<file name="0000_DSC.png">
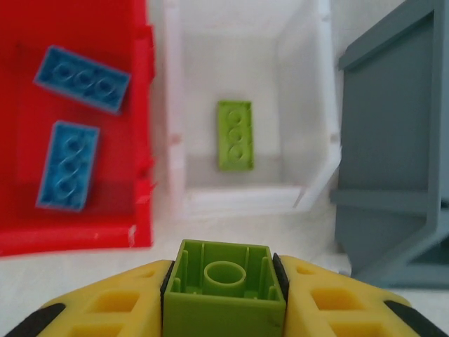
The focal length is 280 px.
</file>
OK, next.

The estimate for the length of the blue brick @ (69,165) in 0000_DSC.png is 0.065 metres.
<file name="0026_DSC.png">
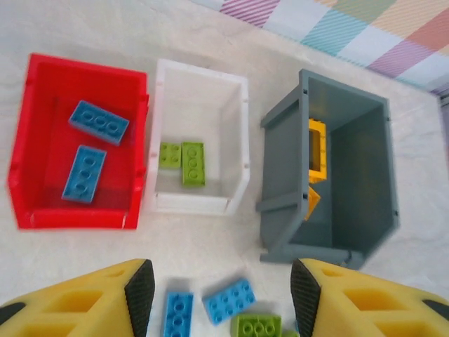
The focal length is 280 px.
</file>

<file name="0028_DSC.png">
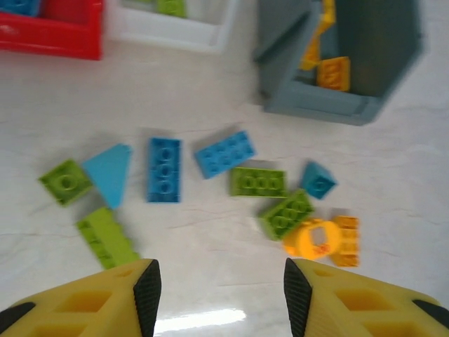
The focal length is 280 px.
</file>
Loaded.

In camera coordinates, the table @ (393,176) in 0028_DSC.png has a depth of 0.418 metres.
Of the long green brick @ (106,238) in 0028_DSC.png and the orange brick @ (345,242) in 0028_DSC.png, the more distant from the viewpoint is the orange brick.
